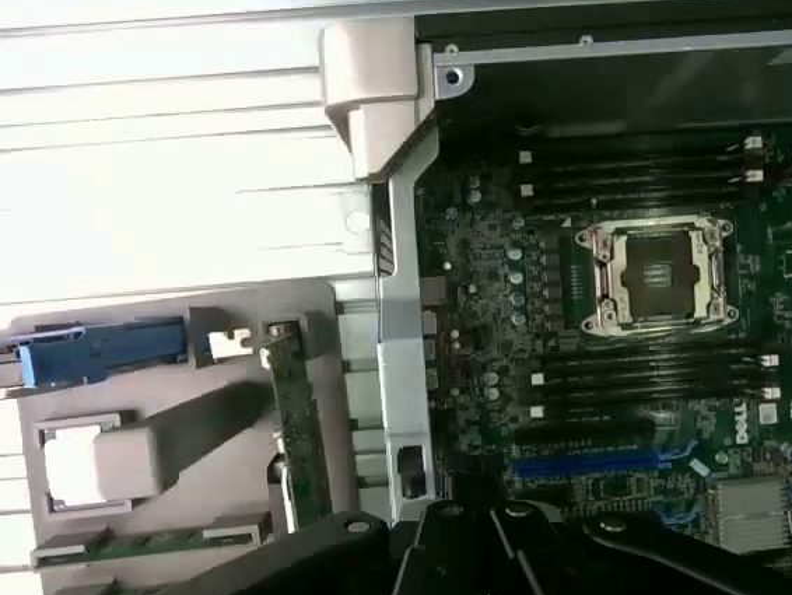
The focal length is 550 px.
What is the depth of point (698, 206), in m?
0.35
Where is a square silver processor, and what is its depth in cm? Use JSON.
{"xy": [658, 266], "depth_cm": 35.5}
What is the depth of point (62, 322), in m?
0.37
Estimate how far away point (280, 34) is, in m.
0.36
